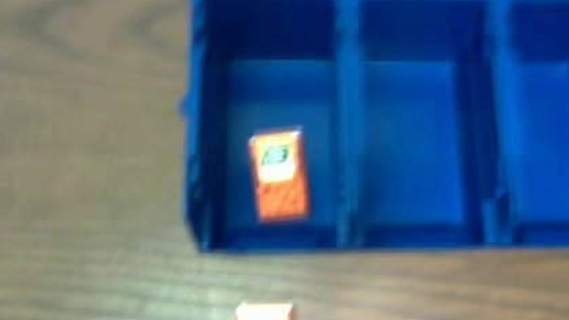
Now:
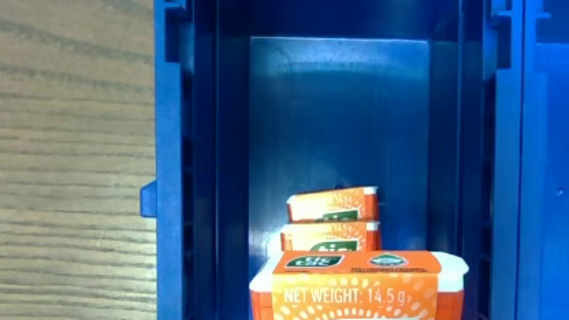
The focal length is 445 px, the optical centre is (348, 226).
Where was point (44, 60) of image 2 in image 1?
[112, 72]
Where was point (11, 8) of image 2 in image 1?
[96, 46]
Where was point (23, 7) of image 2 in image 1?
[103, 45]
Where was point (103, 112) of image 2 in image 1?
[145, 99]
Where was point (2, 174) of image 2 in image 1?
[81, 134]
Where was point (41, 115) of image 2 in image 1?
[108, 101]
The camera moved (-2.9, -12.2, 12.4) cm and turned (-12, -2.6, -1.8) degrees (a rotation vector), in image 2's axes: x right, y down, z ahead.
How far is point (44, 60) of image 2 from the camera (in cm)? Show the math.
Match in image 1: (112, 72)
Lens distortion: small
Without the rotation = (112, 72) rotated by (12, 2.6, 1.8) degrees = (121, -45)
Shift in y = -45 - 60 = -105 px
Pixels from centre = -45 - 226 = -271 px
Depth = (focal length * move down - pixels from centre * move ahead) / shift = (445 * (-12.2) - (-271) * 12.4) / (-105) = (-5429 - (-3360.4)) / (-105) = -2068.6 / (-105) = 19.7 cm
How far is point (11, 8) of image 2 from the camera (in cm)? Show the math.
Match in image 1: (96, 46)
Lens distortion: small
Without the rotation = (96, 46) rotated by (12, 2.6, 1.8) degrees = (102, -76)
Shift in x = 102 - 11 = 91 px
Pixels from centre = 102 - 348 = -246 px
Depth = (focal length * move right - pixels from centre * move ahead) / shift = (445 * (-2.9) - (-246) * 12.4) / 91 = (-1290.5 - (-3050.4)) / 91 = 1759.9 / 91 = 19.3 cm
